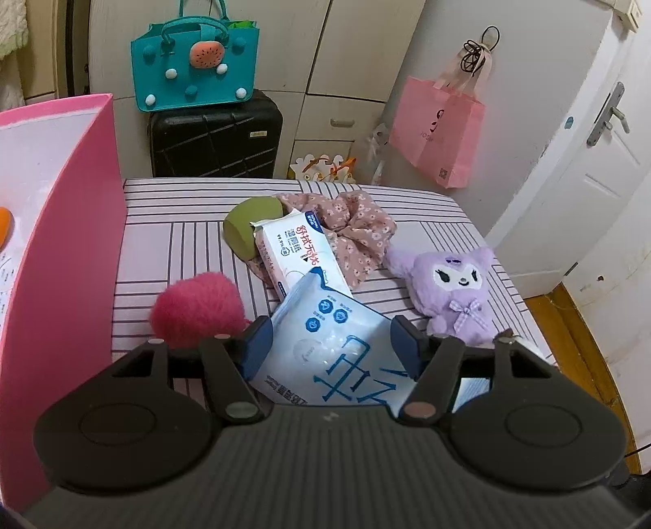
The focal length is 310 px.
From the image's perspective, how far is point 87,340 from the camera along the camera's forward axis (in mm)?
111

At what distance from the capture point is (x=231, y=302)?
0.514 ft

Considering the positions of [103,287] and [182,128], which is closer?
[103,287]

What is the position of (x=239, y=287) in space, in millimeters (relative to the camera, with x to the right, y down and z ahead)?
(-62, 24, 204)

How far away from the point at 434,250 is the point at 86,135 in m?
0.300

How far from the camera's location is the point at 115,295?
16.9 centimetres

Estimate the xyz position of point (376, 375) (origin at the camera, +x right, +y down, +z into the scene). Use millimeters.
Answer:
(24, 61, 141)

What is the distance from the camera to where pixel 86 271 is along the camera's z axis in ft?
0.395

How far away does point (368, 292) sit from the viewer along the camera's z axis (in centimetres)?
23.4

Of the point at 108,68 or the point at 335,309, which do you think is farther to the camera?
the point at 108,68

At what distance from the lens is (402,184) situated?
0.997 meters

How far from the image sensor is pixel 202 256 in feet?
0.695

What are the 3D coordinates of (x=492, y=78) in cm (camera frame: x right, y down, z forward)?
(43.8, -46.1, 62.4)

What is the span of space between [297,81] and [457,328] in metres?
0.900

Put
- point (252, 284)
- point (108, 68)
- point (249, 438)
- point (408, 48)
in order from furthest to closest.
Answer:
point (408, 48) > point (108, 68) > point (252, 284) > point (249, 438)

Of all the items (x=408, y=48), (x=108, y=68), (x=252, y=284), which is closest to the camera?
(x=252, y=284)

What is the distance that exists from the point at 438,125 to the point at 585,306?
1.266 m

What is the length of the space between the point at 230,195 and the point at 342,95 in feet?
2.812

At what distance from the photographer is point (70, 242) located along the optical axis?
0.101 metres

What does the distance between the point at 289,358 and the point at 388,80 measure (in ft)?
3.562

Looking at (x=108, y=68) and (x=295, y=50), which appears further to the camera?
(x=295, y=50)

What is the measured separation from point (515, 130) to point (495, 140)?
2.66 inches

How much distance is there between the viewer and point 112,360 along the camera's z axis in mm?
141
